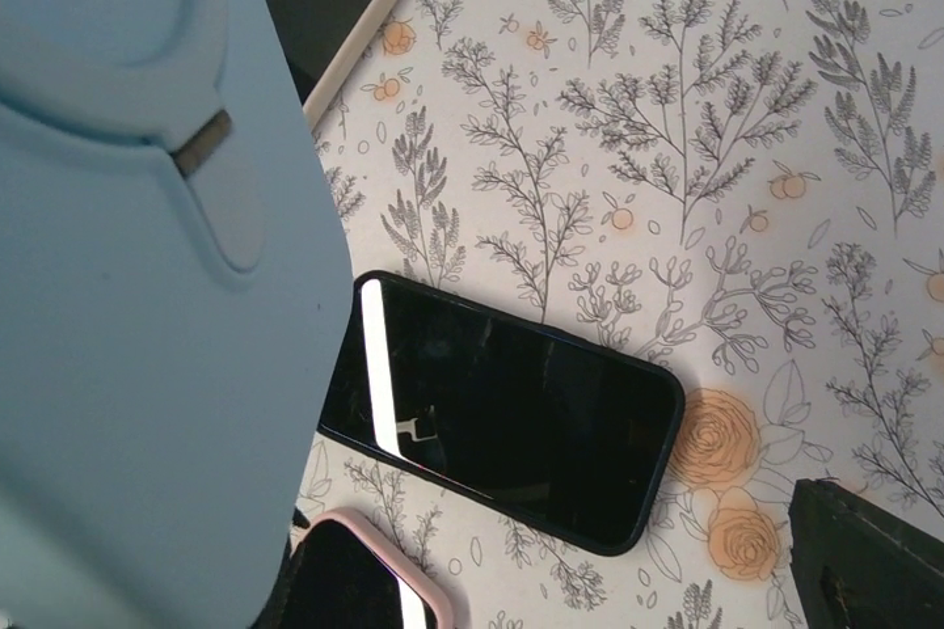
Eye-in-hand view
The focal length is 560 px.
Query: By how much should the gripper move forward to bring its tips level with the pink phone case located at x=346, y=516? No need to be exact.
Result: Around 4 inches forward.
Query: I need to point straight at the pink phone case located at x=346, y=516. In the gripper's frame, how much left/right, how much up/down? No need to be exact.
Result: Shift 3 inches to the left and 4 inches down.
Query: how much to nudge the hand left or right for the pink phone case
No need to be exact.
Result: 3 inches to the left, roughly.
